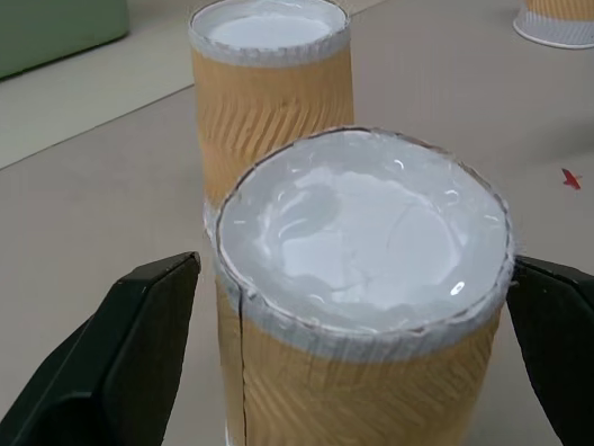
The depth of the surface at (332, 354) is 0.063 m.
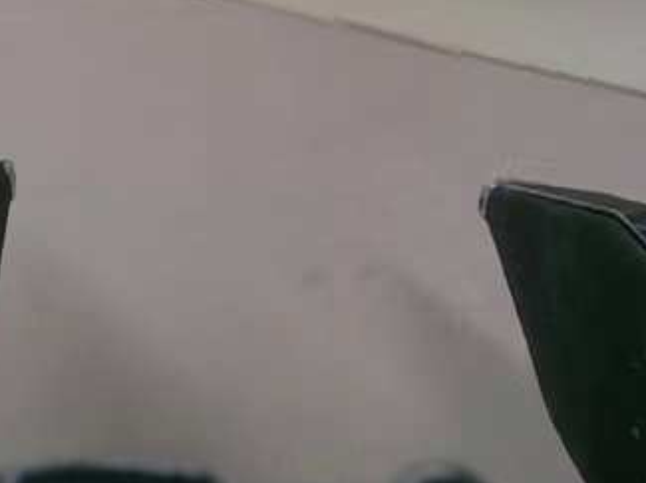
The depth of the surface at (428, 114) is 0.181 m.
